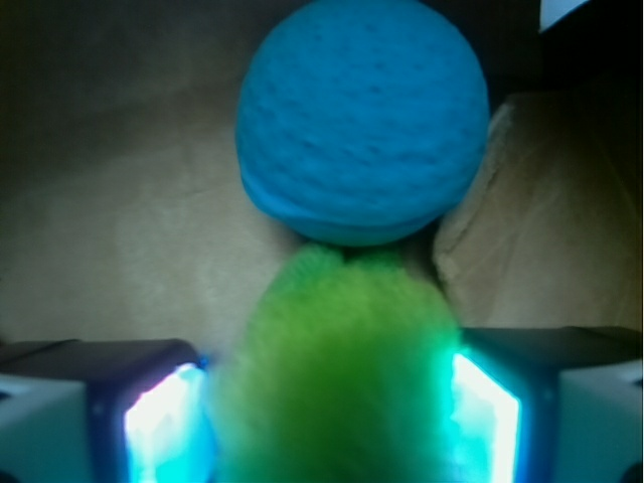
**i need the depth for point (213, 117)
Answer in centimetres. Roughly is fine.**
approximately 8 centimetres

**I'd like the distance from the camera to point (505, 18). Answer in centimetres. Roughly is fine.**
approximately 8 centimetres

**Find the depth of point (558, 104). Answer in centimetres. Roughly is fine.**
approximately 8 centimetres

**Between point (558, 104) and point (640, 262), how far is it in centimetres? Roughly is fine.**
approximately 5 centimetres

